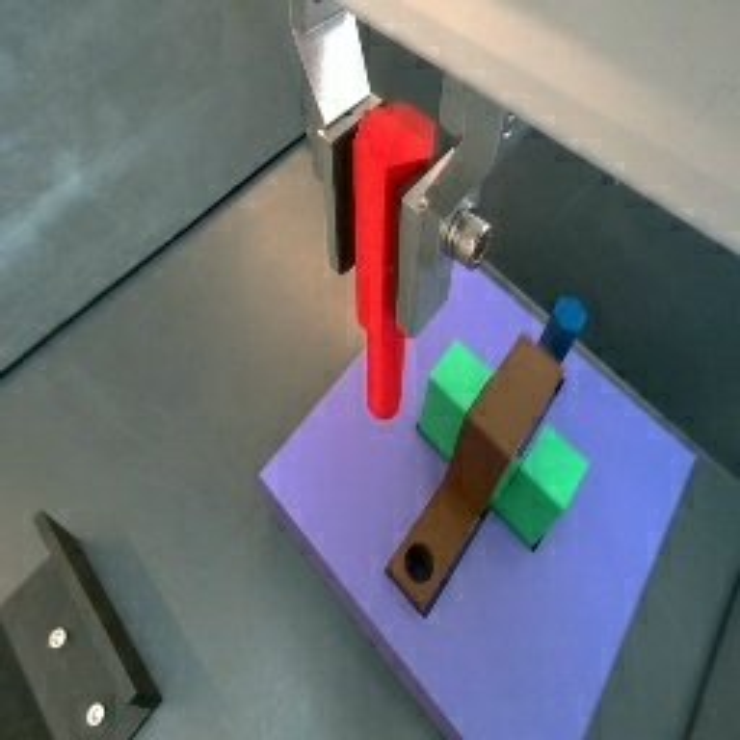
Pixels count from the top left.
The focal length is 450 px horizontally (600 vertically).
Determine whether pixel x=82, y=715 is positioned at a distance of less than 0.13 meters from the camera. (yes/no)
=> no
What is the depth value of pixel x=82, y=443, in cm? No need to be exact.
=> 38
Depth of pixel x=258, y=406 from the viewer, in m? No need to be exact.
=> 0.40
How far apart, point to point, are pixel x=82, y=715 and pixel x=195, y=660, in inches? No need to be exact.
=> 3
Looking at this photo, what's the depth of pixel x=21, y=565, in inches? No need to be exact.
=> 13
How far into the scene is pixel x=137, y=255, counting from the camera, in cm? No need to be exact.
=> 45
